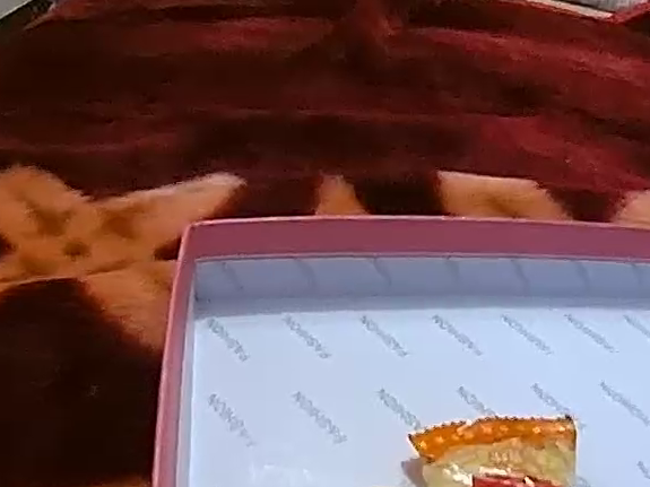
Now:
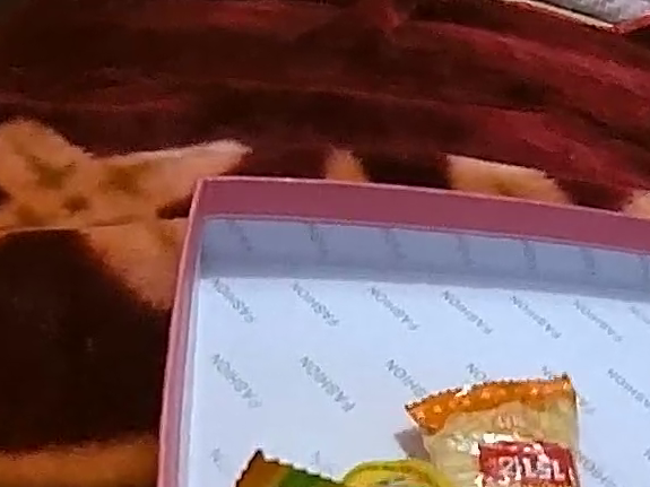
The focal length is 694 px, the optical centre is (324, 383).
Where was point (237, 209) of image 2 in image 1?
[227, 250]
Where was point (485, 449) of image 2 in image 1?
[478, 481]
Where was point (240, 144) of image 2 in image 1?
[233, 176]
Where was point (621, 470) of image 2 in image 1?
[612, 486]
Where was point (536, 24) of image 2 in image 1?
[531, 20]
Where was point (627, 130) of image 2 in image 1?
[625, 125]
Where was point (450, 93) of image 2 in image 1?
[443, 103]
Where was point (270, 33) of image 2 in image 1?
[263, 54]
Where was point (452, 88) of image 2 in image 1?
[445, 98]
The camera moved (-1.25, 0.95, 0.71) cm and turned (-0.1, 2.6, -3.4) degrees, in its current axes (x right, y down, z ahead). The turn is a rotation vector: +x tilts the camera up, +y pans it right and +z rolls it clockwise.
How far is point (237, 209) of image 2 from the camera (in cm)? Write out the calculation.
Match in image 1: (227, 250)
Lens distortion: small
Without the rotation = (227, 250) rotated by (0.1, -2.6, 3.4) degrees = (203, 241)
Parallax in x = 203 − 237 = -34 px
Pixels from centre = 203 − 324 = -121 px
Depth = (focal length × move right − pixels from centre × move ahead) / parallax = (694 × (-1.25) − (-121) × 0.71) / (-34) = (-867.5 − (-85.91)) / (-34) = -781.59 / (-34) = 23.0 cm
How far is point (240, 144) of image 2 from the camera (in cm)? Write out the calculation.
Match in image 1: (233, 176)
Lens distortion: too large to triangulate
Estimated depth ≈ 30.6 cm
